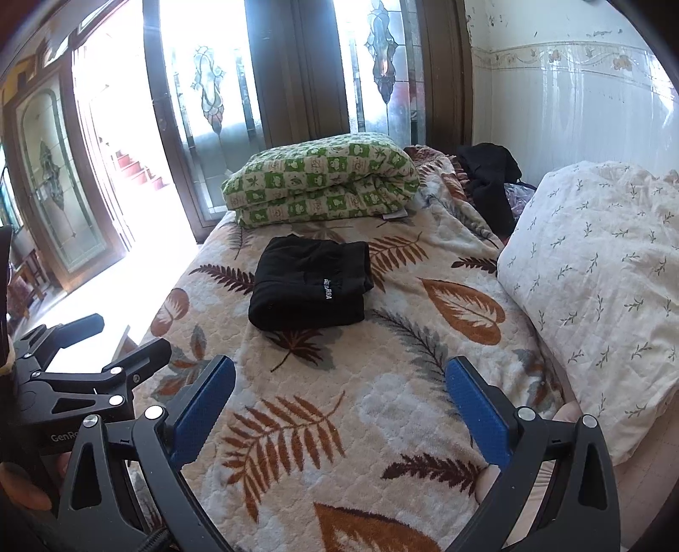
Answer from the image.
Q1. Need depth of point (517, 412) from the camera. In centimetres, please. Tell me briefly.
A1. Point (517, 412) sits 6.7 cm from the camera.

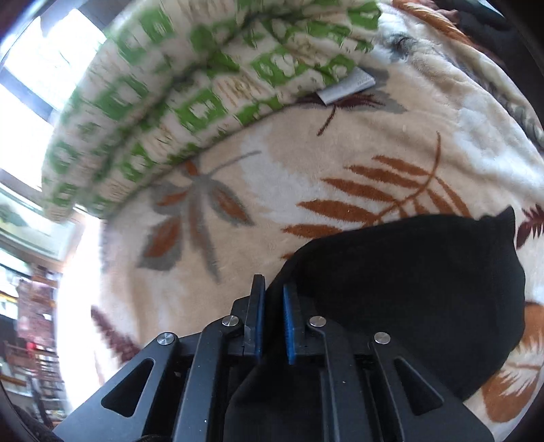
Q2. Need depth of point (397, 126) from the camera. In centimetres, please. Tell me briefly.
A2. Point (397, 126) sits 13.5 cm from the camera.

